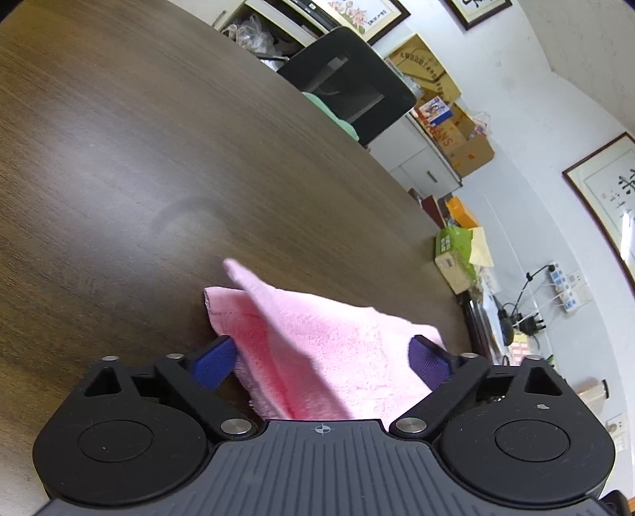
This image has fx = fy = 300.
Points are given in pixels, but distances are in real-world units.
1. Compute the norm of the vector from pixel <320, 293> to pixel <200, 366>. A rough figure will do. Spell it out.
Sixteen centimetres.
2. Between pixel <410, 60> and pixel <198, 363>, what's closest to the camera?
Pixel <198, 363>.
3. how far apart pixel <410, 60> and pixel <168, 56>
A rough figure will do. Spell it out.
One hundred ninety-seven centimetres.
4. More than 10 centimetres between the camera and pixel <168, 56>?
Yes.
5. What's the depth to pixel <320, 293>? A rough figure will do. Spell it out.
Twenty-five centimetres.
